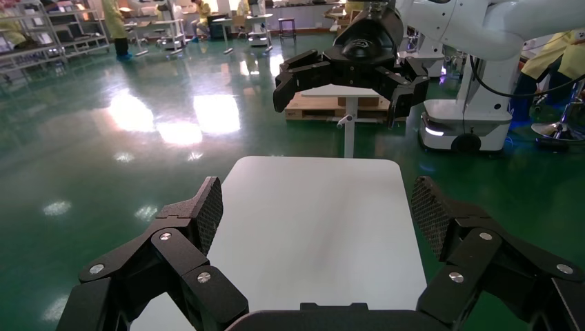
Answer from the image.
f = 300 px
### Can you tell me which is farther away, point (310, 230) or point (210, 298)?
Point (310, 230).

### What is the direct line distance between point (530, 214) and point (310, 230)?
~1.36 metres.

### In three-dimensional space, how far apart are point (210, 298) and point (337, 206)?
~0.76 metres.

### Is point (550, 187) further back in the scene than point (563, 128)? (yes/no)
No.

### Roughly how much farther back than point (337, 206) is point (513, 187)?
~0.84 metres.

